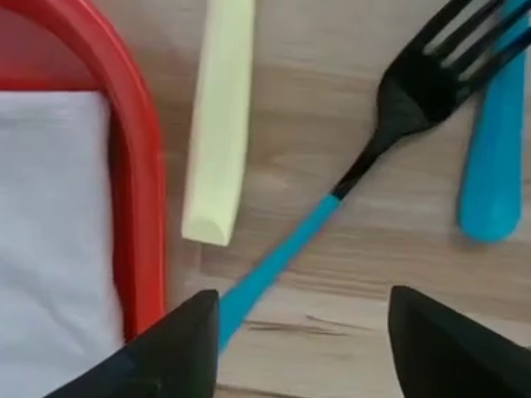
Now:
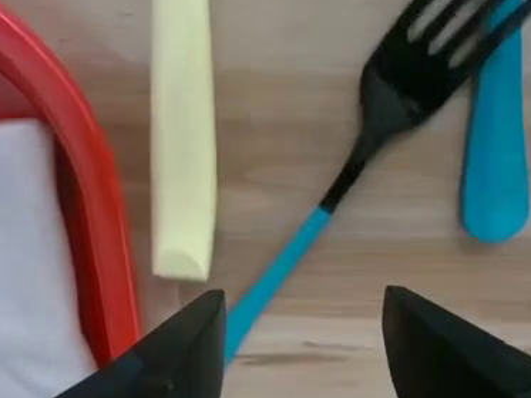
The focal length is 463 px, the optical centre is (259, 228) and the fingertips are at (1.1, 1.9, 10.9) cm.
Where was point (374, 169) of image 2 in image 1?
[383, 165]
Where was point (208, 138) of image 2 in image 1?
[242, 122]
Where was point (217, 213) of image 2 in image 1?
[242, 189]
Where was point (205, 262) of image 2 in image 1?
[228, 231]
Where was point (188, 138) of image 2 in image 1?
[225, 120]
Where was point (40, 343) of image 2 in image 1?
[75, 284]
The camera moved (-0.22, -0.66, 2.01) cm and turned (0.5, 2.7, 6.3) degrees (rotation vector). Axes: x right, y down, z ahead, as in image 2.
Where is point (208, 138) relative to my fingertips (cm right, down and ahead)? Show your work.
Same point in image 1: (242, 122)
Lens distortion: small
With the camera's turn undone = (242, 122) rotated by (-0.5, -2.7, -6.3) degrees = (209, 130)
Shift in y = 130 − 138 = -8 px, too small to triangulate
Depth by eye ≈ 13.1 cm
Right of the camera = (x − centre x) × depth / focal length = (208 − 259) × 13.1 / 463 = -1.4 cm
Down from the camera = (y − centre y) × depth / focal length = (138 − 228) × 13.1 / 463 = -2.5 cm
From the fingertips = (right, down, depth) − fingertips = (-1.4, -2.5, 13.1) − (1.1, 1.9, 10.9) = (-2.5, -4.4, 2.2) cm
Between the fingers? no
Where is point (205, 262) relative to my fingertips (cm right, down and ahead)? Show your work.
Same point in image 1: (228, 231)
Lens distortion: small
With the camera's turn undone = (228, 231) rotated by (-0.5, -2.7, -6.3) degrees = (207, 240)
Shift in y = 240 − 262 = -22 px
Pixels from centre = 240 − 228 = 12 px
Depth = (focal length × move down − pixels from centre × move ahead) / shift = (463 × (-0.66) − 12 × 2.01) / (-22) = (-305.58 − 24.12) / (-22) = -329.7 / (-22) = 15.0 cm
Right of the camera = (x − centre x) × depth / focal length = (205 − 259) × 15.0 / 463 = -1.7 cm
Down from the camera = (y − centre y) × depth / focal length = (262 − 228) × 15.0 / 463 = 1.1 cm
From the fingertips = (right, down, depth) − fingertips = (-1.7, 1.1, 15.0) − (1.1, 1.9, 10.9) = (-2.8, -0.8, 4.1) cm
Between the fingers? no
